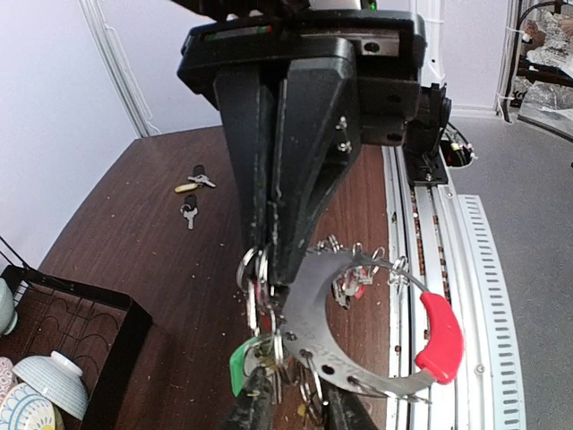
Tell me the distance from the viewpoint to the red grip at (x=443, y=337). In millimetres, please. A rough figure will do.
106 mm
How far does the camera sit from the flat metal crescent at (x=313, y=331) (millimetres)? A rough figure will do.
95 mm
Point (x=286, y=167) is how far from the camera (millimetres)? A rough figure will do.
96 mm
